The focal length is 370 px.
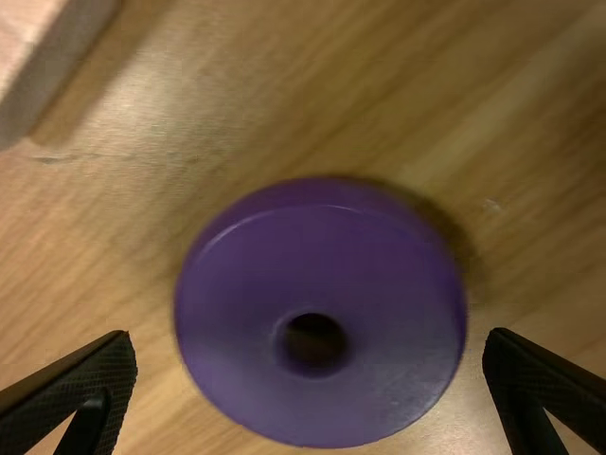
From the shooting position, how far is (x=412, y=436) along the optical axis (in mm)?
126

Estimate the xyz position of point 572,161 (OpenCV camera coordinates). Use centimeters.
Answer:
(6.8, -1.6, 9.3)

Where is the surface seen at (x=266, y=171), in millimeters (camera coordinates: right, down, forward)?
(-11, -15, 100)

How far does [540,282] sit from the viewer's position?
104 millimetres

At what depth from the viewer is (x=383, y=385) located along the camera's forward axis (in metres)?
0.095

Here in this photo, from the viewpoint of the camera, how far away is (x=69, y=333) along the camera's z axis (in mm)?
123

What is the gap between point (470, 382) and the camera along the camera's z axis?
11.7cm

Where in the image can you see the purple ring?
[312, 250]

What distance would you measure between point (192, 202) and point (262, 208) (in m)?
0.029

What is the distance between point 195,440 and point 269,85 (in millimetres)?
125

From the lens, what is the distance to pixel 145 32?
90mm

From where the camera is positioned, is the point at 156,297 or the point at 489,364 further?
the point at 156,297

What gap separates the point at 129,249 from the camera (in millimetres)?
111

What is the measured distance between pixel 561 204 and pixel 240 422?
0.345 feet

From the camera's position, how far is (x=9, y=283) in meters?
0.118

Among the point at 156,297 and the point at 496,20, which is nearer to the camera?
the point at 496,20

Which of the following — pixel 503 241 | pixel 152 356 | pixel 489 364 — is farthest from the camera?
pixel 152 356

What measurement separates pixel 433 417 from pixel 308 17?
0.414 feet
